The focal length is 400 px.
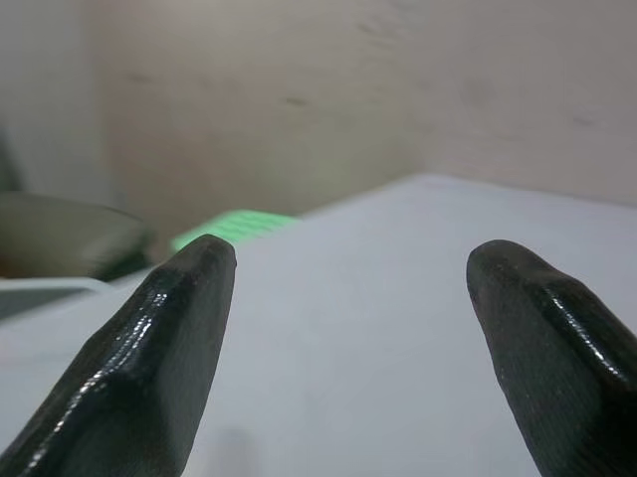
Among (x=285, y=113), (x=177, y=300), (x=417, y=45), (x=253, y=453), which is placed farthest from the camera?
(x=285, y=113)

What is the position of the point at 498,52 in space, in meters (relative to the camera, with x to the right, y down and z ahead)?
(0.342, -0.350, 0.768)

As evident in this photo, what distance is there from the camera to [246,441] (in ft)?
0.62

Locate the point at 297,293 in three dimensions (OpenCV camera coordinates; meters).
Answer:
(-0.018, 0.048, 0.325)

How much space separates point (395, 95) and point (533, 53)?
268 mm

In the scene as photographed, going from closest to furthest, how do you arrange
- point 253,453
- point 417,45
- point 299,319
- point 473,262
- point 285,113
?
point 473,262
point 253,453
point 299,319
point 417,45
point 285,113

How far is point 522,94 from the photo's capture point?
0.77 meters

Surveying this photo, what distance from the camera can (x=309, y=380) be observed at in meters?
0.23

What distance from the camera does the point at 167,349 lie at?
6.1 centimetres

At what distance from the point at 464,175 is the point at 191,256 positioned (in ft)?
2.64

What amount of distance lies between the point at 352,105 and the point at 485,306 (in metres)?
0.83

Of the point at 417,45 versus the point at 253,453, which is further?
the point at 417,45

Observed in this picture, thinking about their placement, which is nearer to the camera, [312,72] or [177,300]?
[177,300]

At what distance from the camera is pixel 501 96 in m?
0.78

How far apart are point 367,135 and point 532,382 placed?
834 millimetres

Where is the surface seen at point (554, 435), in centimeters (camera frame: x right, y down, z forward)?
(3.9, 3.4, 6.7)

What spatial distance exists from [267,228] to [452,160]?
409mm

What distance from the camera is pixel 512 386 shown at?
0.08 metres

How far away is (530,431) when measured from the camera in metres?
0.07

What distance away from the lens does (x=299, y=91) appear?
934mm

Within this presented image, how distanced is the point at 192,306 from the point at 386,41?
850mm

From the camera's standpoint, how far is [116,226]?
909mm

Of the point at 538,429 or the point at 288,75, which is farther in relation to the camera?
the point at 288,75
